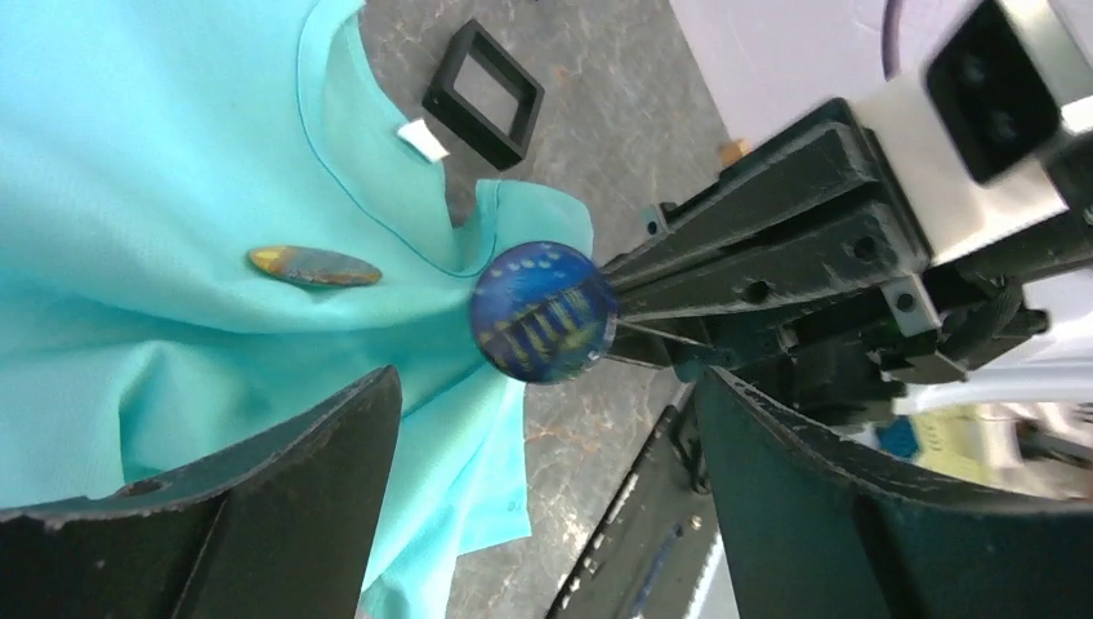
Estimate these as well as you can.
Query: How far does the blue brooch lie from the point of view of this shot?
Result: About 16.9 centimeters.
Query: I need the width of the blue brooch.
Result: About 4.4 centimeters.
